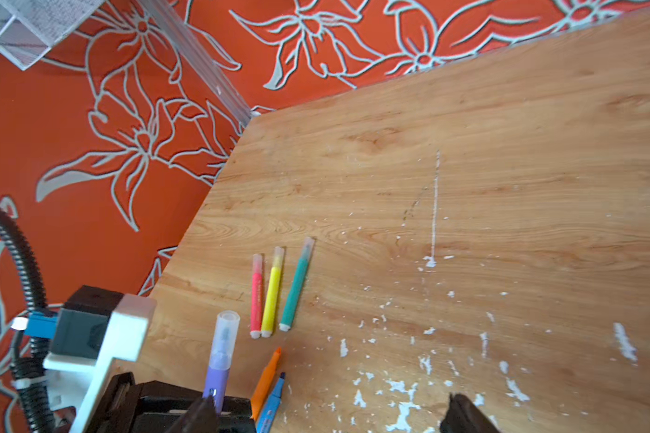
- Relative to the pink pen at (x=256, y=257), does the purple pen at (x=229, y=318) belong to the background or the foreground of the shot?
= the foreground
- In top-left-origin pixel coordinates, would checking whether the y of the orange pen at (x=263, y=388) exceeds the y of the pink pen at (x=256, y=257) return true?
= yes
